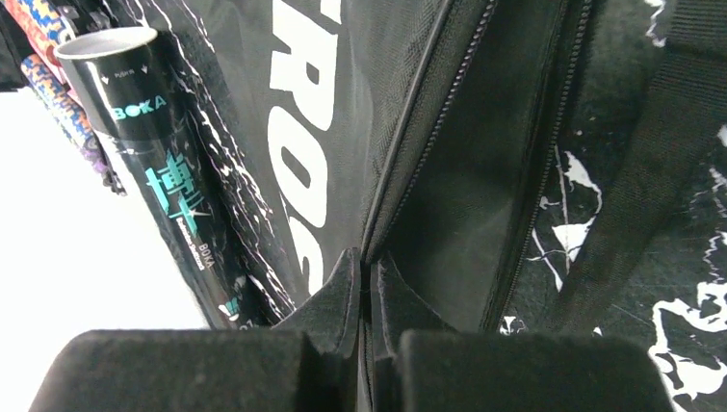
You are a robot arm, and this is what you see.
<question>From the camera, how far is the spot at column 477, row 215 (m)? Just the number.</question>
<answer>0.166</answer>
<question>how far is it the spot at column 602, row 166 to the spot at column 477, row 215
I need it in m. Just the number.</question>
<answer>0.050</answer>
<question>Would you say the spot at column 289, row 177 sits under 0.14 metres away from the camera? (Y/N)</question>
<answer>N</answer>
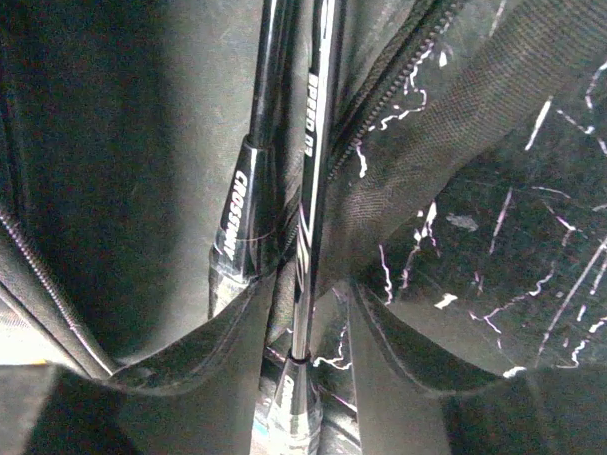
<question>From the camera, how far is the spot at column 209, row 28 (m)? Just the number.</question>
<answer>0.129</answer>
<question>how far is it the spot at column 84, row 124 to the spot at column 429, row 27
I need it in m. Just the number.</question>
<answer>0.154</answer>
<question>Would you say the spot at column 429, row 27 sits under 0.2 metres away from the camera? (Y/N)</question>
<answer>Y</answer>
